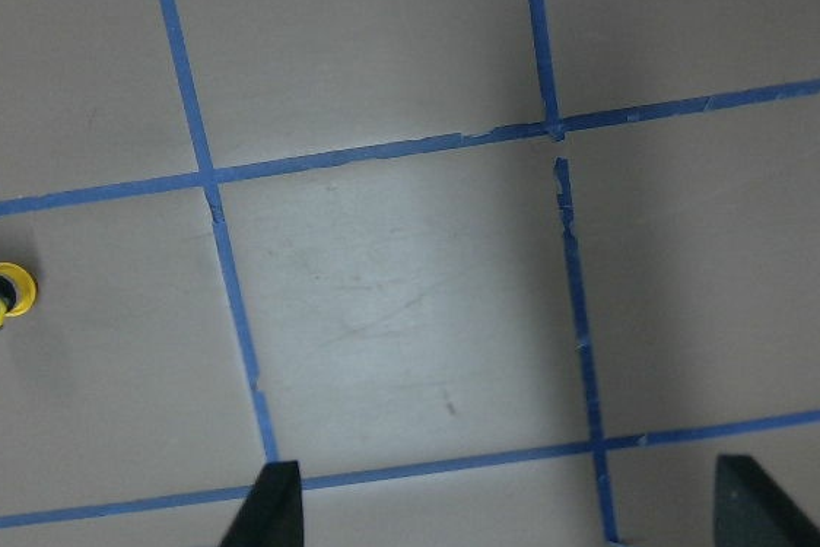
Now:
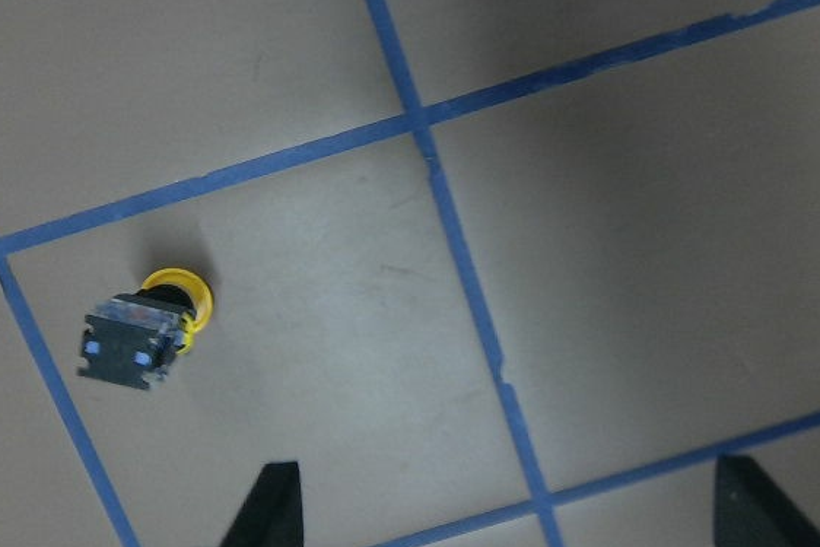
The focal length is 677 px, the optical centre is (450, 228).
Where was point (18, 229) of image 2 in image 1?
out of view
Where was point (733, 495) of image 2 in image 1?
on the gripper
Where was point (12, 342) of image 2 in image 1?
out of view
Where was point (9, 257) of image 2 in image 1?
out of view
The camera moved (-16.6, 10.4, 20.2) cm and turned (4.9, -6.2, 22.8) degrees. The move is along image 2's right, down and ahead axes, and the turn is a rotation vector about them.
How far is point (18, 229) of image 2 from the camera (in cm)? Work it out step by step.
Same point in image 1: out of view, so can't triangulate
Depth ≈ 33.3 cm
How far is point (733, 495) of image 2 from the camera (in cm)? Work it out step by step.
Same point in image 1: it moves with the camera, so can't triangulate
Depth ≈ 13.5 cm
